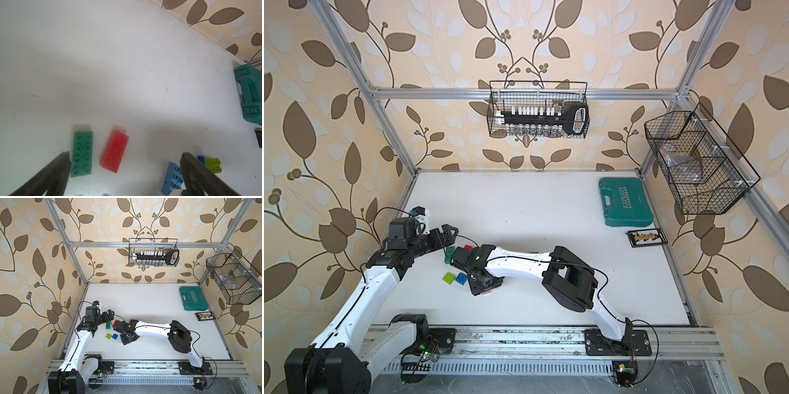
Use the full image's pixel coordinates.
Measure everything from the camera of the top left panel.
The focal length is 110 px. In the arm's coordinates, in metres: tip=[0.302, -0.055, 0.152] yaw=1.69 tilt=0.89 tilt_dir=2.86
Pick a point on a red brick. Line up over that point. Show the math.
Red brick: pixel (115, 151)
Spot straight below the gripper: (93, 145)
Offset right in the image ≈ 0.036 m
Offset up in the image ≈ -0.009 m
Image right, in the arm's axes = (cos(yaw), sin(yaw)) = (cos(1.69), sin(1.69)) = (-0.119, 0.993)
Image up, in the arm's axes = (-sin(yaw), cos(yaw)) = (-0.993, -0.119)
Move = offset right · image right + offset up · image up = 0.036 · (-0.119, 0.993) + (-0.009) · (-0.993, -0.119) = (0.005, 0.037) m
Target = tip + move = (0.302, -0.055) + (0.005, 0.037) = (0.307, -0.018) m
Length of the move = √(0.005² + 0.037²) = 0.037 m
Lined up before the move (within 0.02 m)? 0.037 ≥ 0.02, so no
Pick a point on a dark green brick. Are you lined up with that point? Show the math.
Dark green brick: pixel (82, 153)
Spot straight below the gripper: (93, 145)
Offset right in the image ≈ -0.020 m
Offset up in the image ≈ -0.011 m
Image right, in the arm's axes = (cos(yaw), sin(yaw)) = (cos(1.69), sin(1.69)) = (-0.119, 0.993)
Image up, in the arm's axes = (-sin(yaw), cos(yaw)) = (-0.993, -0.119)
Move = offset right · image right + offset up · image up = -0.020 · (-0.119, 0.993) + (-0.011) · (-0.993, -0.119) = (0.013, -0.019) m
Target = tip + move = (0.302, -0.055) + (0.013, -0.019) = (0.315, -0.074) m
Length of the move = √(0.013² + (-0.019)²) = 0.023 m
Lined up (within 0.02 m)? 0.023 ≥ 0.02, so no
